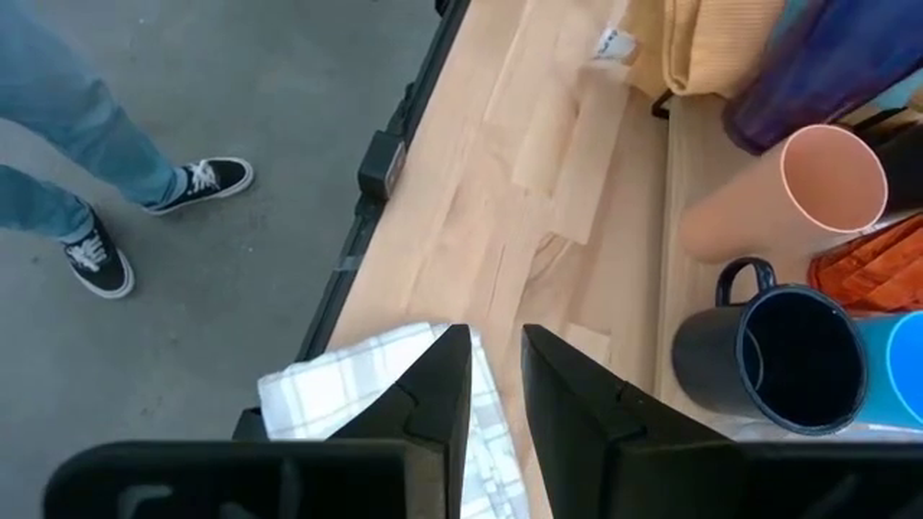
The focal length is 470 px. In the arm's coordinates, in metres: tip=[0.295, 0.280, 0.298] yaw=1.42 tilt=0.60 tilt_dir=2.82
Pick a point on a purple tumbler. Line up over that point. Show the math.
Purple tumbler: pixel (847, 51)
Going straight down, the gripper lands at: (430, 363)
Offset right in the picture ≈ 0.260 m
Offset up in the picture ≈ 0.197 m
Picture right, in the arm's axes = (cos(yaw), sin(yaw)) = (cos(1.42), sin(1.42)) = (0.150, 0.989)
Picture up, in the arm's axes = (-sin(yaw), cos(yaw)) = (-0.989, 0.150)
Move = offset right × picture right + offset up × picture up = 0.260 × (0.150, 0.989) + 0.197 × (-0.989, 0.150) = (-0.156, 0.287) m
Goal = tip + move = (0.295, 0.280) + (-0.156, 0.287) = (0.139, 0.567) m
Length of the move = √((-0.156)² + 0.287²) = 0.327 m
Lined up already (within 0.02 m)? 0.327 ≥ 0.02, so no
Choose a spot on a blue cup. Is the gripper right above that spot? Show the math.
Blue cup: pixel (891, 333)
Going straight down, the gripper lands at: (430, 363)
Offset right in the picture ≈ 0.321 m
Offset up in the picture ≈ 0.018 m
Picture right, in the arm's axes = (cos(yaw), sin(yaw)) = (cos(1.42), sin(1.42)) = (0.150, 0.989)
Picture up, in the arm's axes = (-sin(yaw), cos(yaw)) = (-0.989, 0.150)
Move = offset right × picture right + offset up × picture up = 0.321 × (0.150, 0.989) + 0.018 × (-0.989, 0.150) = (0.030, 0.320) m
Goal = tip + move = (0.295, 0.280) + (0.030, 0.320) = (0.325, 0.600) m
Length of the move = √(0.030² + 0.320²) = 0.321 m
Lined up (within 0.02 m)? 0.321 ≥ 0.02, so no
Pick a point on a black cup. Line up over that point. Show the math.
Black cup: pixel (767, 352)
Going straight down, the gripper lands at: (430, 363)
Offset right in the picture ≈ 0.289 m
Offset up in the picture ≈ 0.009 m
Picture right, in the arm's axes = (cos(yaw), sin(yaw)) = (cos(1.42), sin(1.42)) = (0.150, 0.989)
Picture up, in the arm's axes = (-sin(yaw), cos(yaw)) = (-0.989, 0.150)
Move = offset right × picture right + offset up × picture up = 0.289 × (0.150, 0.989) + 0.009 × (-0.989, 0.150) = (0.034, 0.287) m
Goal = tip + move = (0.295, 0.280) + (0.034, 0.287) = (0.329, 0.567) m
Length of the move = √(0.034² + 0.287²) = 0.289 m
Lined up already (within 0.02 m)? 0.289 ≥ 0.02, so no
